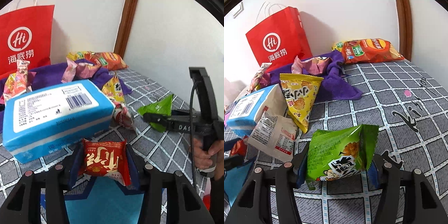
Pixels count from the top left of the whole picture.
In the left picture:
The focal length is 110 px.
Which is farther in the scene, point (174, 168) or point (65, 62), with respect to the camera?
point (65, 62)

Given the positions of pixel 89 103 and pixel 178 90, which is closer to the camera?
pixel 89 103

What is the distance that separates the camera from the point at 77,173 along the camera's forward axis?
76mm

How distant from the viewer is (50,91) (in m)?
0.138

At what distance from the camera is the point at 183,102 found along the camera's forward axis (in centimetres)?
37.3

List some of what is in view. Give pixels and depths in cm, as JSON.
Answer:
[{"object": "red packet", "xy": [103, 158], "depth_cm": 9.8}, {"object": "blue box", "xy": [57, 110], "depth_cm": 11.5}]

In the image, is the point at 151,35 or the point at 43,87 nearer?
the point at 43,87

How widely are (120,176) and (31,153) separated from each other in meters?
0.113

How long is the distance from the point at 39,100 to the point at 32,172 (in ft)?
0.322

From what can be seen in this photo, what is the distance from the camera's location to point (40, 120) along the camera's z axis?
9.8 cm

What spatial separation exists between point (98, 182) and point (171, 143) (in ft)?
0.535

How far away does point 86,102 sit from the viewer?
0.139 metres

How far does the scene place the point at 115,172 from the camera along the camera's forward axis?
3.55 inches

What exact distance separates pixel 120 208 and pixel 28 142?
0.135 m

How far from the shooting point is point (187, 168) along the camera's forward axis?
14.9 cm

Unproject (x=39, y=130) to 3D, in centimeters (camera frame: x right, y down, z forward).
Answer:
(-7.7, 1.8, 9.2)

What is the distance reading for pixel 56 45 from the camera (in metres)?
0.370

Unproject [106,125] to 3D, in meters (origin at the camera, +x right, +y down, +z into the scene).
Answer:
(-0.009, 0.021, 0.168)
